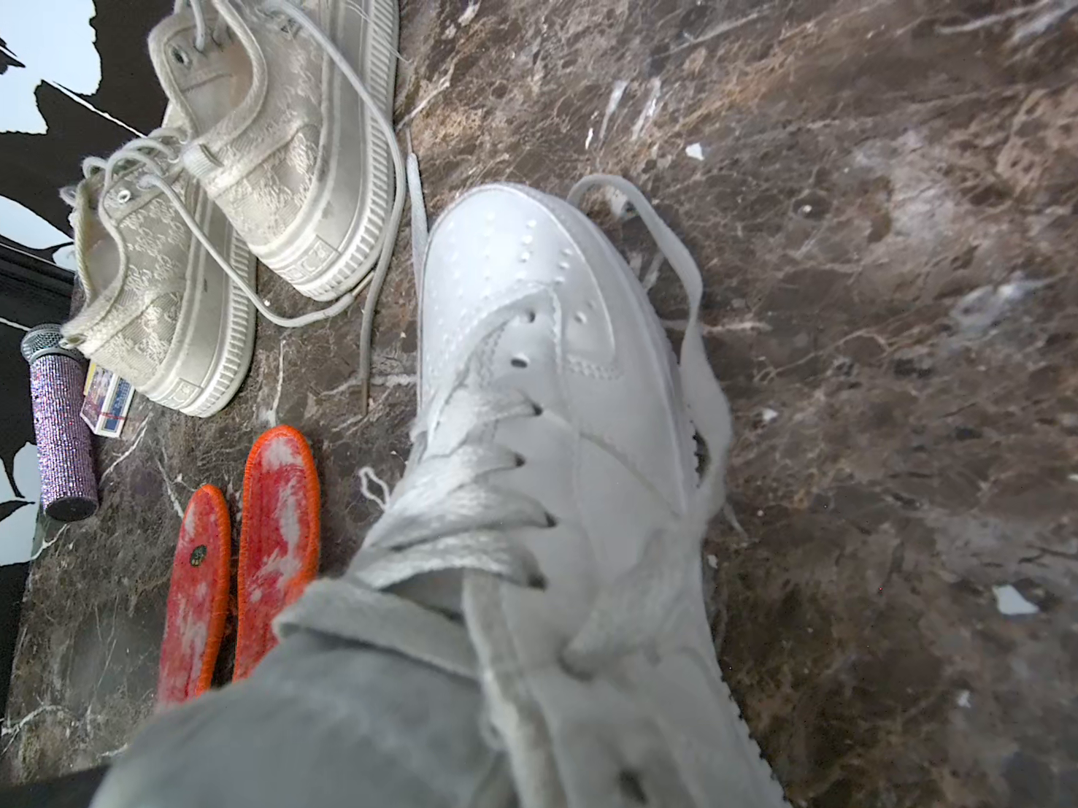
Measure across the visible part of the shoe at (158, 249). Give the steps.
Physical size ≈ 17.1 cm
Opposite edges: (158, 402), (159, 128)
Size in the image = √((159 - 158)² + (402 - 128)²) = 274 px
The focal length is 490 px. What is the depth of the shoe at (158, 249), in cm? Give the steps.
Depth = focal length × physical size / size in the image = 490 × 17.1 / 274 = 30.6 cm
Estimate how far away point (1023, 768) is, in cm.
10.9
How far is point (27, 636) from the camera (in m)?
0.502
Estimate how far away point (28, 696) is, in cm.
46.8
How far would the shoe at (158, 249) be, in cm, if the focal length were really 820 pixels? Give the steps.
Depth = focal length × physical size / size in the image = 820 × 17.1 / 274 = 51.2 cm
